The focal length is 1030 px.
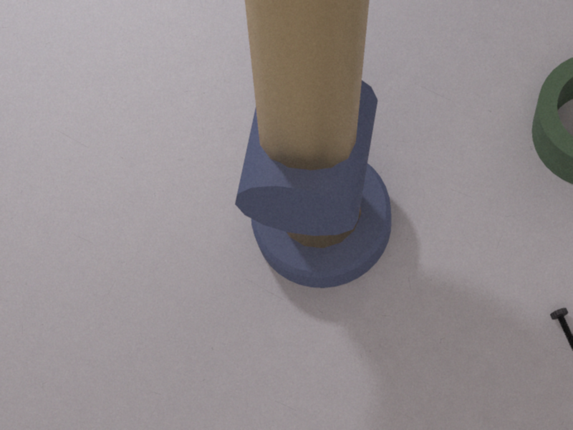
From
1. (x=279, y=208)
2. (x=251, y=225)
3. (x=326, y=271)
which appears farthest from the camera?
(x=251, y=225)

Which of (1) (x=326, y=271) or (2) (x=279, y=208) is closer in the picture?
(2) (x=279, y=208)

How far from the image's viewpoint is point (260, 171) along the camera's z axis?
727 millimetres

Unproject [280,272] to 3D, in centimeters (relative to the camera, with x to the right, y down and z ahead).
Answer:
(-0.5, 4.9, 88.3)

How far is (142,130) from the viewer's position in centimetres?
96.5

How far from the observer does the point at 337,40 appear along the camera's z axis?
22.19 inches

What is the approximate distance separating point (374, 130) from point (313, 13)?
0.412 metres

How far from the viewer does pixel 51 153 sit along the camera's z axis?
966 millimetres

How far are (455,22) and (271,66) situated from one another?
1.381 feet

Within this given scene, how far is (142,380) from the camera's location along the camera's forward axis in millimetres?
873

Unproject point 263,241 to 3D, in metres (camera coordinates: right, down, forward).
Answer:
(-0.019, 0.022, 0.871)

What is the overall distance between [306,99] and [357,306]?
0.300 meters

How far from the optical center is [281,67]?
1.936 feet

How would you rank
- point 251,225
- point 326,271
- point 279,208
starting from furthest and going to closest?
1. point 251,225
2. point 326,271
3. point 279,208

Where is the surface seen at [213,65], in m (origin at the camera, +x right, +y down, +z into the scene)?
(-0.070, -0.142, 0.983)

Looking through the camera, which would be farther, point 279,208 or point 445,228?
point 445,228

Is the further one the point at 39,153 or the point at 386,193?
the point at 39,153

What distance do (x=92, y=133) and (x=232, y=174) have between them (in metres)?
0.143

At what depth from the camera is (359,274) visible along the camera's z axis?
2.878 ft

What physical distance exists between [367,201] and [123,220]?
0.225m

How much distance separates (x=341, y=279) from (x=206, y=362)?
13.4cm

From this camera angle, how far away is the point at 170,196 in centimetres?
93.5

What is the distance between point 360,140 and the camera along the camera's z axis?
0.747 m
